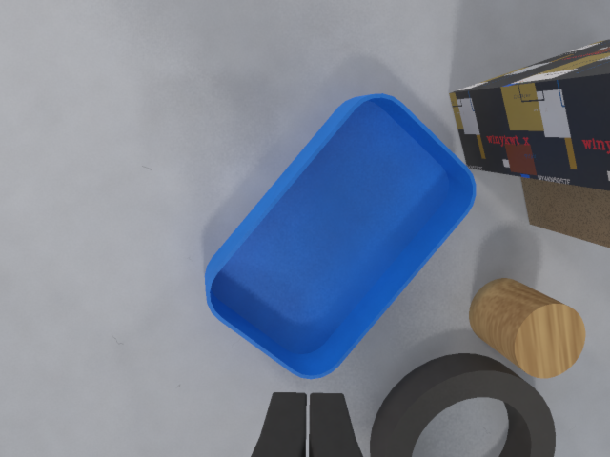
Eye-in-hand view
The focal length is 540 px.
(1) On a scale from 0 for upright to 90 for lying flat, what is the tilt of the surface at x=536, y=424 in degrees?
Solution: 90 degrees
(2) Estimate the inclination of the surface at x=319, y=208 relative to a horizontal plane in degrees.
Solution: 0 degrees
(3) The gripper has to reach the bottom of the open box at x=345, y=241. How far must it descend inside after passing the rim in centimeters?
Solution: 2.7 centimeters
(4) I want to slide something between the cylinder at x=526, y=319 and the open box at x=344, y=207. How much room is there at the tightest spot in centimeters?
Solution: 5.3 centimeters
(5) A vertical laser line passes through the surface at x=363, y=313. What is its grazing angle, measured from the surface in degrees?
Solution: 0 degrees
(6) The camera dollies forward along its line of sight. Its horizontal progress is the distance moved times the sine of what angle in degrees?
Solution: 16 degrees
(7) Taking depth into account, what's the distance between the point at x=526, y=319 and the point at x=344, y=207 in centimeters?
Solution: 10.9 centimeters
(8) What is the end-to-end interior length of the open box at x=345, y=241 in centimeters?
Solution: 13.4 centimeters
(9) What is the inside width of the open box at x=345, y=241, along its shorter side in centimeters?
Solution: 7.8 centimeters
